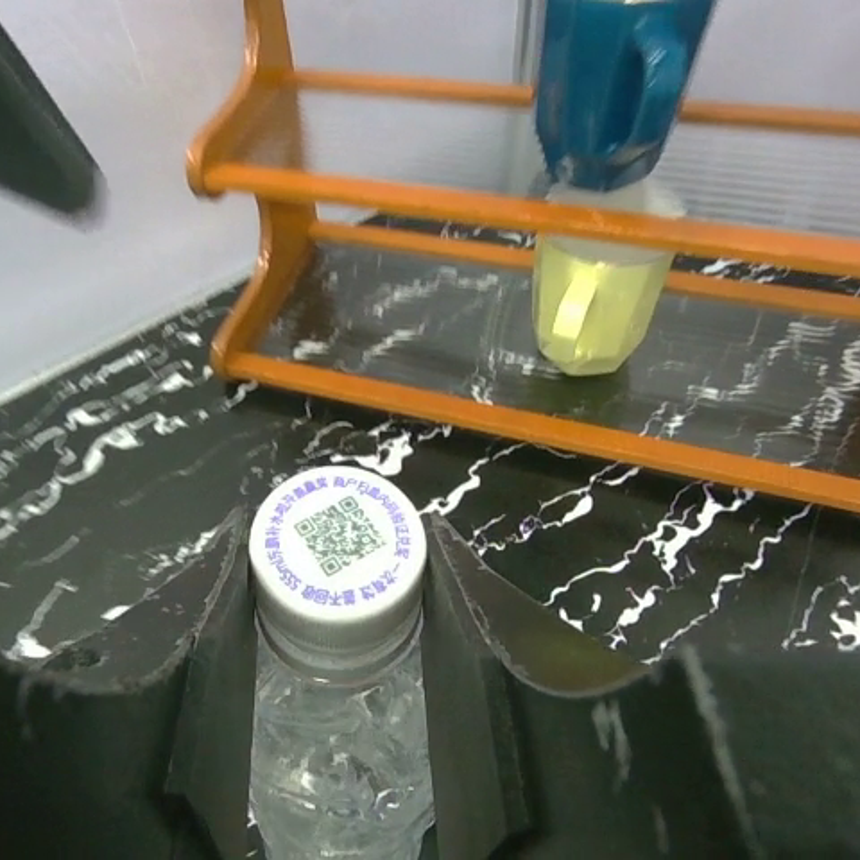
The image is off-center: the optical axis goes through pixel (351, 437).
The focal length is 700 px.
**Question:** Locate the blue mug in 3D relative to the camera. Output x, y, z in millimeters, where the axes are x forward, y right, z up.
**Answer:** (319, 122, 172)

